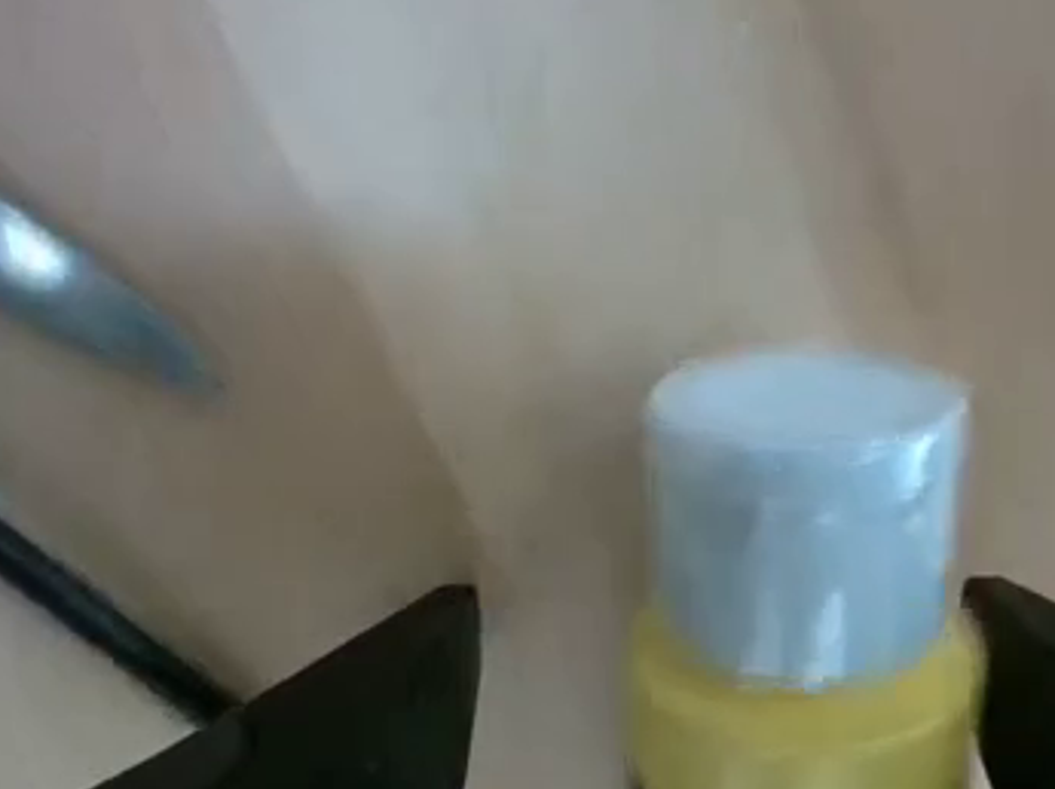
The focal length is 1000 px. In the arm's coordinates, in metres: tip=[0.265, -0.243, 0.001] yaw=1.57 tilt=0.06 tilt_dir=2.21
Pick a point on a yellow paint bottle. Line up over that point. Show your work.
Yellow paint bottle: pixel (805, 701)
Going straight down, the gripper lands at: (743, 634)
Error right in the picture: about 0.003 m
Error up in the picture: about 0.002 m
Picture right, in the arm's axes = (cos(yaw), sin(yaw)) = (cos(1.57), sin(1.57)) = (0.001, 1.000)
Picture up, in the arm's axes = (-sin(yaw), cos(yaw)) = (-1.000, 0.001)
Move = error right * picture right + error up * picture up = 0.003 * (0.001, 1.000) + 0.002 * (-1.000, 0.001) = (-0.002, 0.003) m
Target = tip + move = (0.265, -0.243) + (-0.002, 0.003) = (0.263, -0.240) m
Distance to move = sqrt((-0.002)^2 + 0.003^2) = 0.004 m
Lined up before moving (within 0.02 m)? 0.004 < 0.02, so yes
